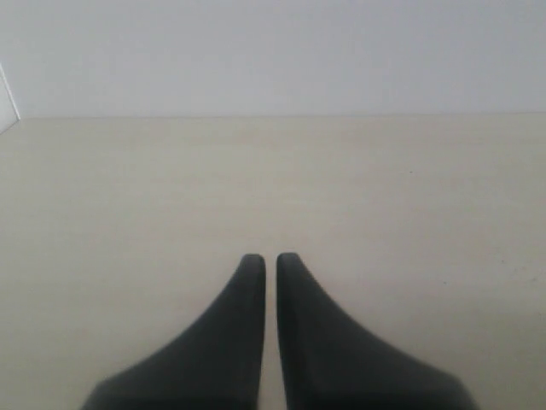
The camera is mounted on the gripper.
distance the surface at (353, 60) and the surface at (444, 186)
242 mm
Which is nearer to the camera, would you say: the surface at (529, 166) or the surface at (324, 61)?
The surface at (529, 166)
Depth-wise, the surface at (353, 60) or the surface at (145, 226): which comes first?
The surface at (145, 226)
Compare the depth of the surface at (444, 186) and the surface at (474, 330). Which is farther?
The surface at (444, 186)
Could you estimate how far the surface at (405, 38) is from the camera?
604 mm
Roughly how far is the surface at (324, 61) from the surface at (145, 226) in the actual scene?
361 mm
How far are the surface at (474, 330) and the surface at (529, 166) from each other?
292 mm
